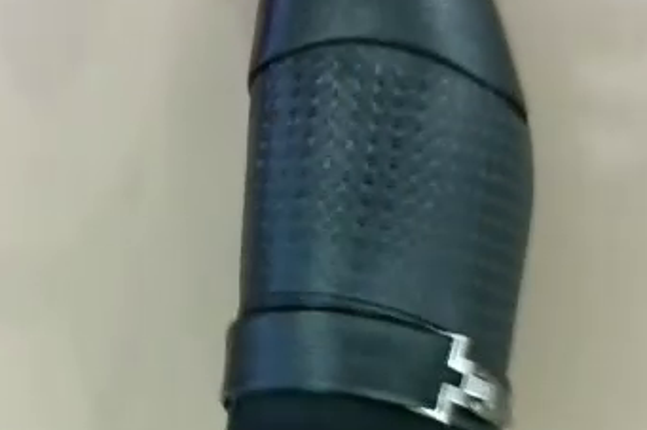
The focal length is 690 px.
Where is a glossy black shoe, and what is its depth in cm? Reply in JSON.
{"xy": [389, 141], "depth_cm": 17.7}
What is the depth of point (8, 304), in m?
0.30
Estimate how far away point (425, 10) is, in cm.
17.4
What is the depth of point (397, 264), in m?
0.17
